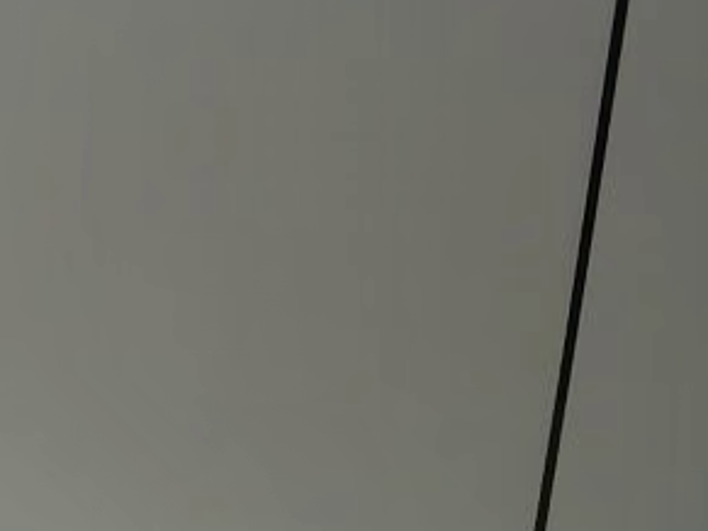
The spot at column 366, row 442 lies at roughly 40.5 centimeters from the camera.
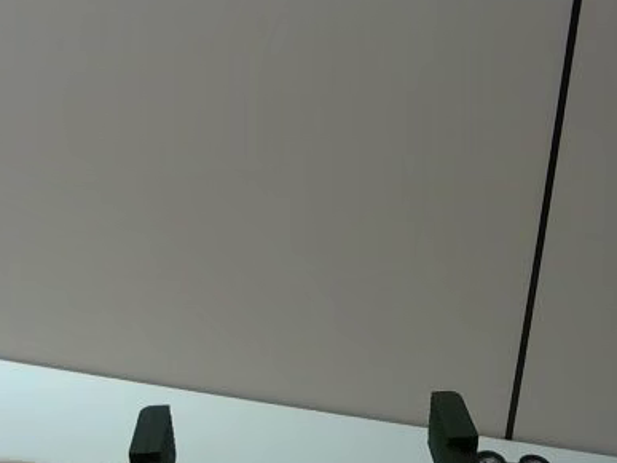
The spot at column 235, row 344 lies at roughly 44.1 centimeters from the camera.
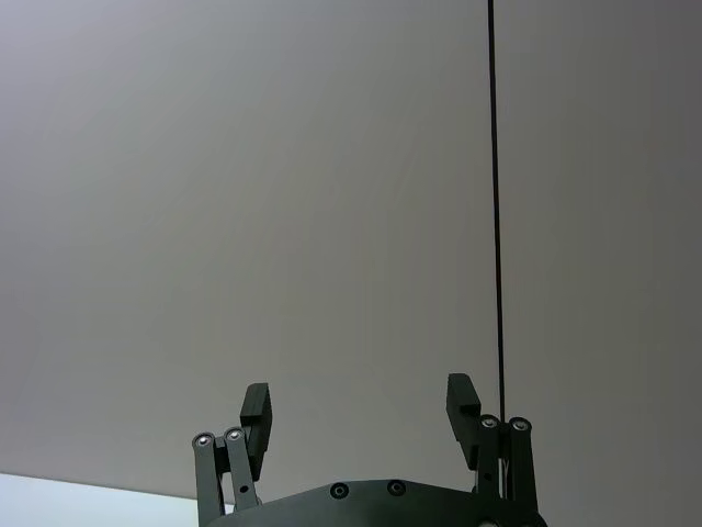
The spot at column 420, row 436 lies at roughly 44.9 centimeters from the camera.
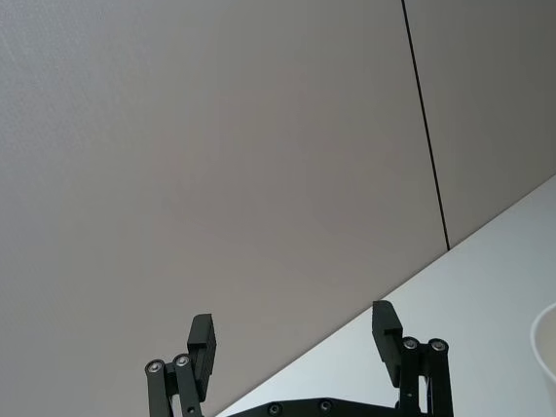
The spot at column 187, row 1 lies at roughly 30.1 centimeters from the camera.
